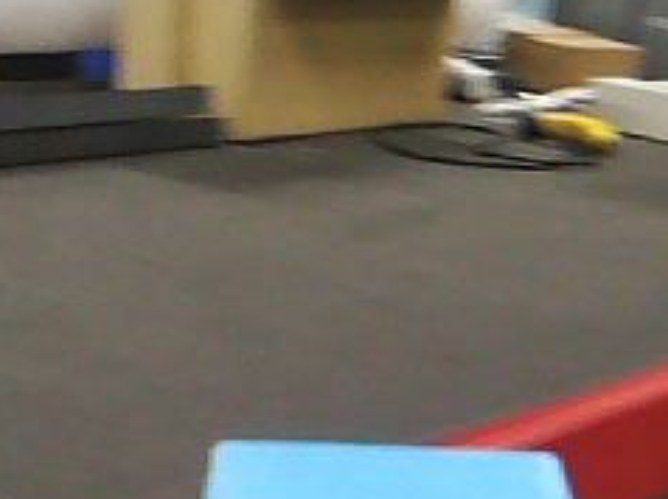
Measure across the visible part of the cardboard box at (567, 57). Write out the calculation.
Actual size ≈ 23.5 cm
Edges: (503, 57), (641, 57)
Apparent size = 641 - 503 = 138 px
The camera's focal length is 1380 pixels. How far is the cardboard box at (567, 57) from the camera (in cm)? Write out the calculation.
Depth = focal length × actual size / apparent size = 1380 × 23.5 / 138 = 235.0 cm
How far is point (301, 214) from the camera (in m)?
1.517
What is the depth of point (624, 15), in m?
2.556
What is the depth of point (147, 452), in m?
0.884
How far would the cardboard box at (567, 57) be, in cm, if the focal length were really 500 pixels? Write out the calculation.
Depth = focal length × actual size / apparent size = 500 × 23.5 / 138 = 85.1 cm
